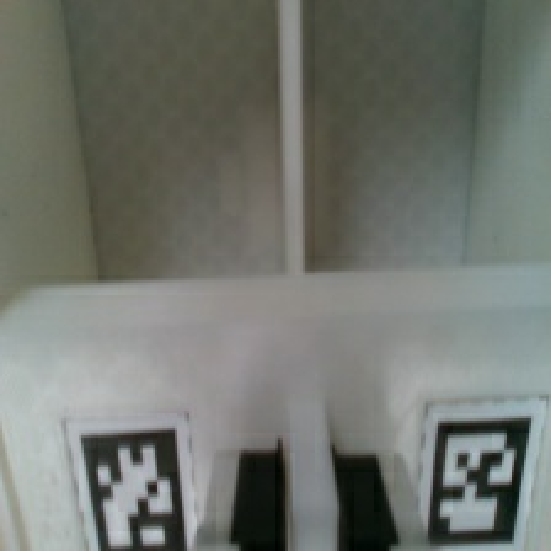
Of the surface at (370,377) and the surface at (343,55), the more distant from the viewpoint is the surface at (343,55).
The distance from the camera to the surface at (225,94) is 12.1 cm.
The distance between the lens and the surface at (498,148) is 11.3 cm.
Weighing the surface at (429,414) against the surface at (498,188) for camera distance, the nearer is the surface at (429,414).
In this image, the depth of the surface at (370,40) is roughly 11.9 cm.
